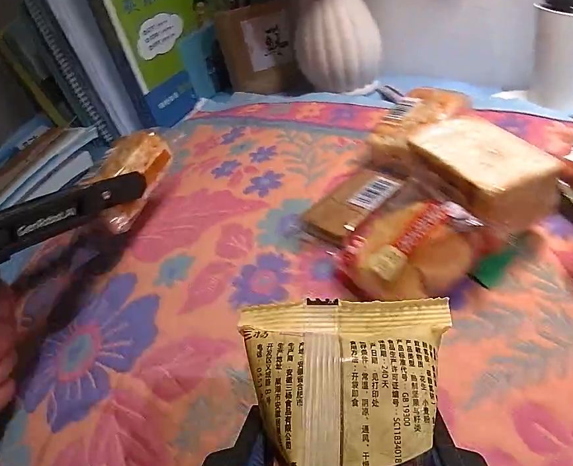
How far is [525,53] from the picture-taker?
1.159ft

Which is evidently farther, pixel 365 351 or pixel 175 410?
pixel 175 410

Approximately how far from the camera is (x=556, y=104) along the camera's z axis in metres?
0.296

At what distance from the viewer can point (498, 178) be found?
0.173m

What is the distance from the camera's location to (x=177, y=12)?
1.552ft

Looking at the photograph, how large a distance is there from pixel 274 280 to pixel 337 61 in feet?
0.893

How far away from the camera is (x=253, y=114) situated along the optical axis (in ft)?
1.360

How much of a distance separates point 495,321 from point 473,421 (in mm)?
55

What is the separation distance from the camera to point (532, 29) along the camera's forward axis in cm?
33.1

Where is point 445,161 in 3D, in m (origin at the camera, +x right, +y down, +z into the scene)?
(0.078, -0.038, 0.193)

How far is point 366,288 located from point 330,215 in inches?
2.74

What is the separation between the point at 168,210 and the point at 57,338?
0.434 feet

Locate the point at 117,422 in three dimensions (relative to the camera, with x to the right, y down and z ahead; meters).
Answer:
(-0.093, 0.095, 0.186)

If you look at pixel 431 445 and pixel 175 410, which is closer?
pixel 431 445

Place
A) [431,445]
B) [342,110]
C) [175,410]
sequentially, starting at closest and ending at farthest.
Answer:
[431,445] < [175,410] < [342,110]

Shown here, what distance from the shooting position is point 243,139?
0.384 metres

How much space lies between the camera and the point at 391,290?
17.9 centimetres

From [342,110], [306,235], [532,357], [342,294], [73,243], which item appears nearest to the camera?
[532,357]

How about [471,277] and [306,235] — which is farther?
[306,235]

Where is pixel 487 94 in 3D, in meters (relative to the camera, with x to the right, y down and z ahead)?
(0.212, -0.162, 0.390)

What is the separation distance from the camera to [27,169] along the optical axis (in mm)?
444

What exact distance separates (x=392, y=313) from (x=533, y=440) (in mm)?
89

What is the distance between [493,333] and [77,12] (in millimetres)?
561
